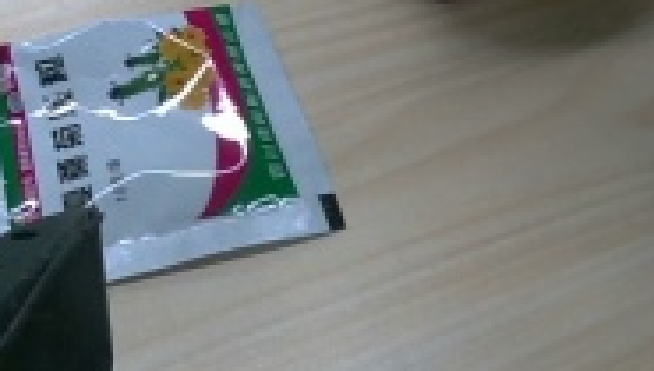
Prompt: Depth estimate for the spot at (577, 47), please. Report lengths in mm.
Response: Depth: 227 mm.

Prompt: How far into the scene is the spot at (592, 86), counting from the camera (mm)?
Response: 218 mm.

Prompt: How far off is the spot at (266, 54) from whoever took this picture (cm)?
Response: Looks like 20.1 cm.

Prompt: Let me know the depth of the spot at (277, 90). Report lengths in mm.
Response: Looks like 196 mm.

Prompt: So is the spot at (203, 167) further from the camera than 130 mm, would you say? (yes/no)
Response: yes

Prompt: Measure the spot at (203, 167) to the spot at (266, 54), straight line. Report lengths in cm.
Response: About 3.9 cm apart.

